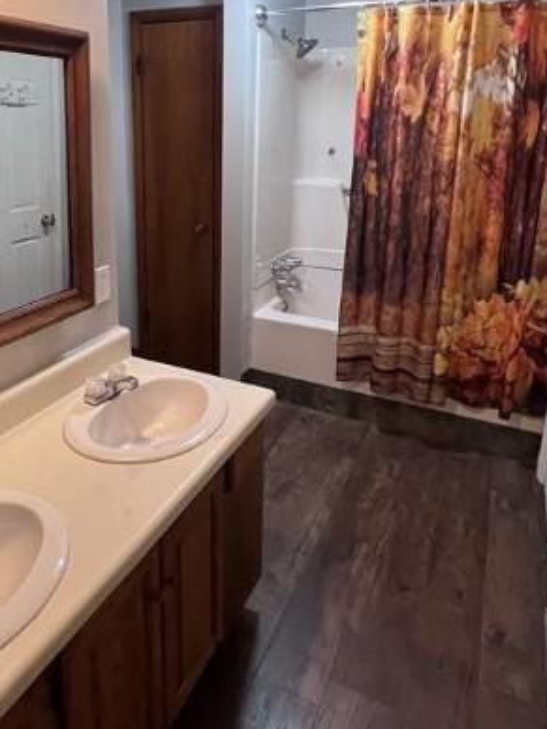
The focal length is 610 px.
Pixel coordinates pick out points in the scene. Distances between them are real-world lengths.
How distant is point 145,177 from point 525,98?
6.34 ft

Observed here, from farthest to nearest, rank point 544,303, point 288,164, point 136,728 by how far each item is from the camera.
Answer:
point 288,164 → point 544,303 → point 136,728

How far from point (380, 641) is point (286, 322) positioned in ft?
5.49

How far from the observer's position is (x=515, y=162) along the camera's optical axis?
8.93 feet

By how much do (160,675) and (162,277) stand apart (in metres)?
2.30

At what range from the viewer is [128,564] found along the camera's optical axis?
4.09 feet

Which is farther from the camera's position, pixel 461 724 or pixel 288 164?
pixel 288 164

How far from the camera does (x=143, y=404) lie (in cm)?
189

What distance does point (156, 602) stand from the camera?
58.5 inches

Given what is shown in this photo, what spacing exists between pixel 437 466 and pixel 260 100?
195 cm

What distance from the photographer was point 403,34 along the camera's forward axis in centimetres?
270

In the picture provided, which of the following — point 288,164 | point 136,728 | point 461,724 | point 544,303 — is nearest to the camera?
point 136,728

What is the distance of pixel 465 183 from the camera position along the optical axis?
282cm

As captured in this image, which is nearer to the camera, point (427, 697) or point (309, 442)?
point (427, 697)

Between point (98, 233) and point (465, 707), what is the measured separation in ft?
5.56

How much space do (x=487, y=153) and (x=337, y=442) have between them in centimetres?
153

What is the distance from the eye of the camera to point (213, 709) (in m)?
1.87

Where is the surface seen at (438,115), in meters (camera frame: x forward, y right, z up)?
(2.77, 0.76, 1.17)

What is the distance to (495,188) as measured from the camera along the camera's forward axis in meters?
2.78

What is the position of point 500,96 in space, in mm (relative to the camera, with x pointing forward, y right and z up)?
(2654, 997, 1196)

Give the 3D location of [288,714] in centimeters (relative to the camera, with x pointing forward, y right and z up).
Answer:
(187, 2, -92)

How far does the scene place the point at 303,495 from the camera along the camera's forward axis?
9.05 ft

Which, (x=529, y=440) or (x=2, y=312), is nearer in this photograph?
(x=2, y=312)
